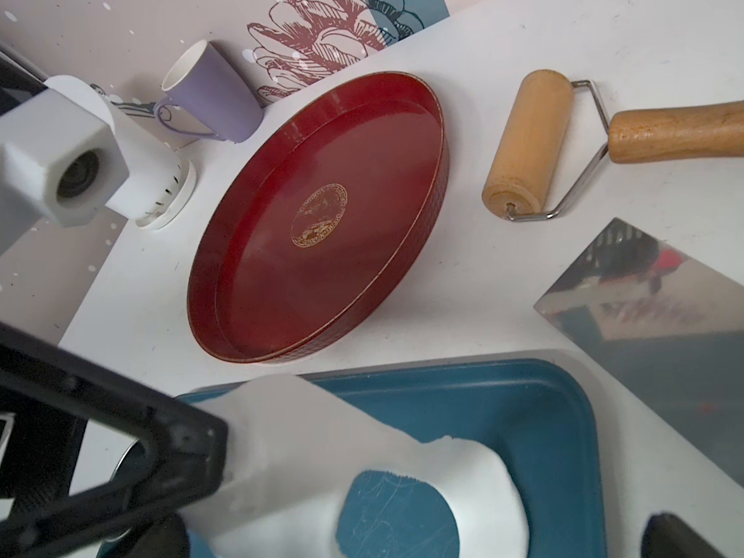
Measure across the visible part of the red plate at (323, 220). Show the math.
Actual size ≈ 29.3 cm
Edge pixels: (218, 357), (428, 87)
Size in the image = √((428 − 218)² + (357 − 87)²) = 342 px
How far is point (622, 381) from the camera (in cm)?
21.6
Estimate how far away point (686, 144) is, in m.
0.234
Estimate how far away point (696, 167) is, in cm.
25.0
